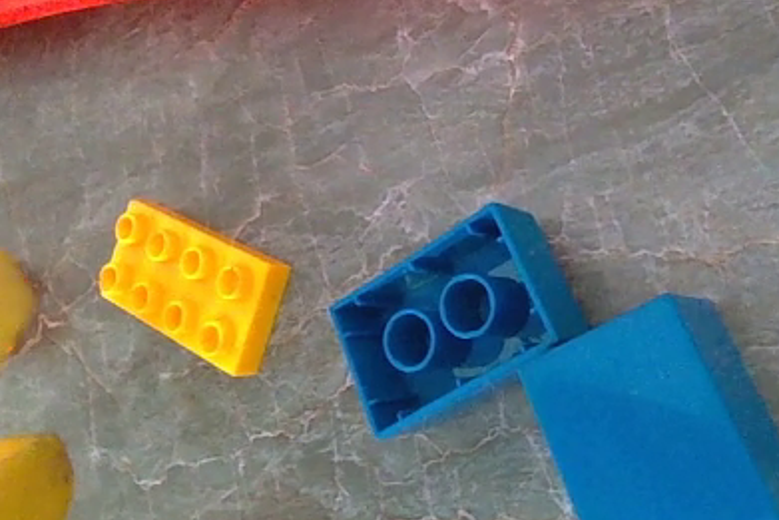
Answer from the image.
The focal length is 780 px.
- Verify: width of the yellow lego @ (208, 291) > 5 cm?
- No
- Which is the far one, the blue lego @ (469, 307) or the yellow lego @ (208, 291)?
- That's the yellow lego.
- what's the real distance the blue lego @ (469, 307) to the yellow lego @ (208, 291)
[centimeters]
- Close to 8.8 cm.
